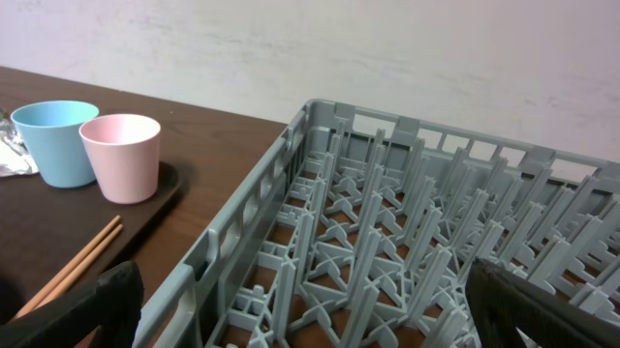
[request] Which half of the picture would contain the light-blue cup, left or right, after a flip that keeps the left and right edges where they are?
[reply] left
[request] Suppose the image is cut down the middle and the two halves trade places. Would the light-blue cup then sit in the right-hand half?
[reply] yes
